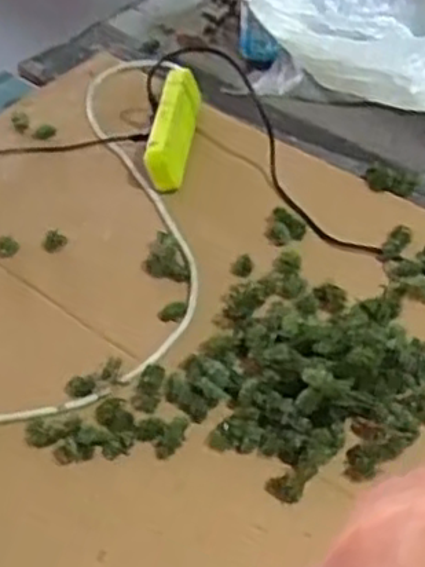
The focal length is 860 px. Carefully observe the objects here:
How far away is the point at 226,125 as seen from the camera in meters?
1.186

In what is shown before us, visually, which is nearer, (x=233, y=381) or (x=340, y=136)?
(x=233, y=381)

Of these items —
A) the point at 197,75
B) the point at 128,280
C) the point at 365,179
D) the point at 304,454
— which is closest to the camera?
the point at 304,454

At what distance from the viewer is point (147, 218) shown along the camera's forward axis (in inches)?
41.86

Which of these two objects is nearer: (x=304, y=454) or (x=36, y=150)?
(x=304, y=454)

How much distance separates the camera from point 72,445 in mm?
819

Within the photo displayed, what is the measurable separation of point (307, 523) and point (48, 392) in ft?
0.965

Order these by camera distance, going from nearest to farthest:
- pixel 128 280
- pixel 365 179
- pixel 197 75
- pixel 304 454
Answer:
pixel 304 454 < pixel 128 280 < pixel 365 179 < pixel 197 75

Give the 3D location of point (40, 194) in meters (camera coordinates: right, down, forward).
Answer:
(-0.210, -0.107, 1.078)

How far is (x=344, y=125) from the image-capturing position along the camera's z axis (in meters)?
1.188

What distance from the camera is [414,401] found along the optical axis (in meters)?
0.846

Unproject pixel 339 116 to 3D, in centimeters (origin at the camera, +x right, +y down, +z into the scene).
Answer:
(17.3, -22.7, 119.5)

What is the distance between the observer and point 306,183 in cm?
110.9

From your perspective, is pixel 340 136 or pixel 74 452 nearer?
pixel 74 452

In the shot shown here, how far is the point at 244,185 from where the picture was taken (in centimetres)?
111.0

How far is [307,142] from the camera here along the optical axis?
1.179 metres

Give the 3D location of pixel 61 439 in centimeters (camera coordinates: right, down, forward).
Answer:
(-14.7, 15.2, 83.4)

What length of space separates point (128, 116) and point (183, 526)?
636 mm

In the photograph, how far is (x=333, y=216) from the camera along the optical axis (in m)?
1.077

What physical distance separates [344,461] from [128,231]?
0.399 meters

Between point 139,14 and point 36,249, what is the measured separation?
54.9 centimetres

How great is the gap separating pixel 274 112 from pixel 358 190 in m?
0.212

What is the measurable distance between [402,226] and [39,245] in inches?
16.84
